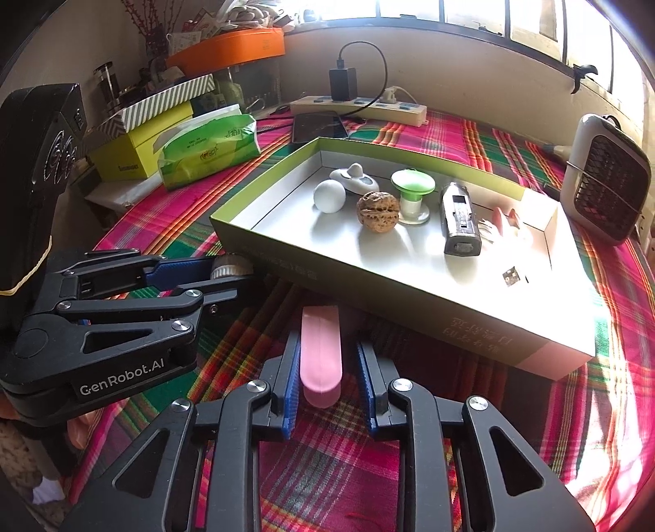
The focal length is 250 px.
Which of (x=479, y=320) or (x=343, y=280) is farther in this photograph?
(x=343, y=280)

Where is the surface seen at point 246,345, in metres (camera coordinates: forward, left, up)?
(0.134, 0.044, -0.040)

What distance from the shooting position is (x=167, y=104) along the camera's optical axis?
27.8cm

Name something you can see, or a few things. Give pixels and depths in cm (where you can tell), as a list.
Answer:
- walnut [377,212]: 16.0 cm
- white knob [329,196]: 18.2 cm
- small white heater [605,180]
- box [368,292]: 12.1 cm

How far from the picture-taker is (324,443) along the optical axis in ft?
0.320

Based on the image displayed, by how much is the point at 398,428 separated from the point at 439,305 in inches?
2.25

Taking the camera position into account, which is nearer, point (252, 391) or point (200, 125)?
point (252, 391)

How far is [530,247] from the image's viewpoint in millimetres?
157

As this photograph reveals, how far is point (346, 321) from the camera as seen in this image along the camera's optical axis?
0.453 feet

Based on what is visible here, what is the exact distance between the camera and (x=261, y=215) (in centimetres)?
19.6

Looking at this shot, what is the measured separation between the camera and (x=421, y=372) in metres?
0.115

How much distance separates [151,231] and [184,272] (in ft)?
0.451

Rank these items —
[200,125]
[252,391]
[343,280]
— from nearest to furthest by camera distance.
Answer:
[252,391], [343,280], [200,125]

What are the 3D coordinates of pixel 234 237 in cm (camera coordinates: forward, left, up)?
(15.0, 5.7, 2.3)

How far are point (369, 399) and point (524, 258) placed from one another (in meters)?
0.168

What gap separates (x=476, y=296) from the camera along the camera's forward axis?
13.7 cm

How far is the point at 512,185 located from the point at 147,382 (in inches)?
10.38

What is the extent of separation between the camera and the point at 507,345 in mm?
95
